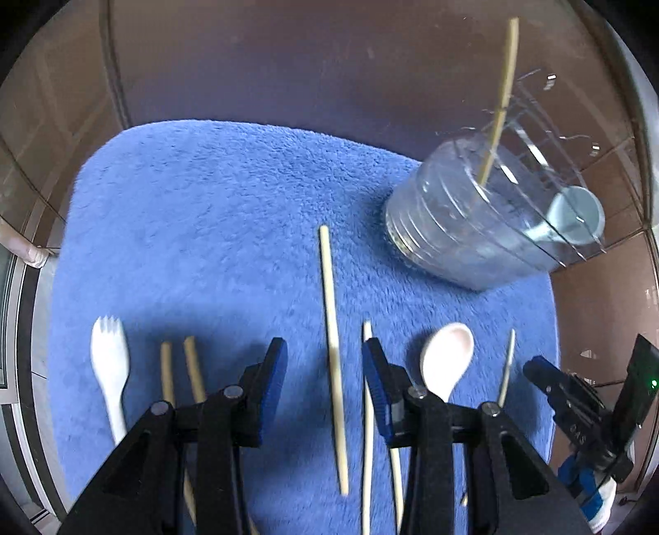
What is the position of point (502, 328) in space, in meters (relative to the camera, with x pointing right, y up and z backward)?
(0.183, -0.054, -0.212)

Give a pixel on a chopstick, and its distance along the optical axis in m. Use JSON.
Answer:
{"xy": [333, 350], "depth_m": 0.157}

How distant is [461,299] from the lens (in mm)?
203

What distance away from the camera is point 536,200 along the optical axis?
4.62 inches

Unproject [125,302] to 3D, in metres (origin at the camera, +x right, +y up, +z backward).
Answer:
(-0.130, -0.017, -0.125)

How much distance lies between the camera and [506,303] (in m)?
0.224

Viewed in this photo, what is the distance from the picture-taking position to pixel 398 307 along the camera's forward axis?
7.14 inches

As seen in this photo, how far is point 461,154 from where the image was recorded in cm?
11.1

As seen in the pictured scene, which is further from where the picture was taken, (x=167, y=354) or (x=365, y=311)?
(x=365, y=311)

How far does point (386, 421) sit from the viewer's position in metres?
0.072

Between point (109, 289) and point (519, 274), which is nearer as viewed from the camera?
point (109, 289)

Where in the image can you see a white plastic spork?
[109, 362]

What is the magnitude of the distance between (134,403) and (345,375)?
0.142 m

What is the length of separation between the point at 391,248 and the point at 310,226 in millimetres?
65

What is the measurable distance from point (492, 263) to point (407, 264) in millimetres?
69

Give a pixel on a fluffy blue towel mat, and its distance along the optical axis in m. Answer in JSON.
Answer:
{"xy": [205, 197], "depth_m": 0.161}

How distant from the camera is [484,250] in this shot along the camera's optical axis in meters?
0.147

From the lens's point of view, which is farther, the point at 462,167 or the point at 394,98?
the point at 394,98

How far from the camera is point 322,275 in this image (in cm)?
17.2

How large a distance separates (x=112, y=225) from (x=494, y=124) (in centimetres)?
24.9
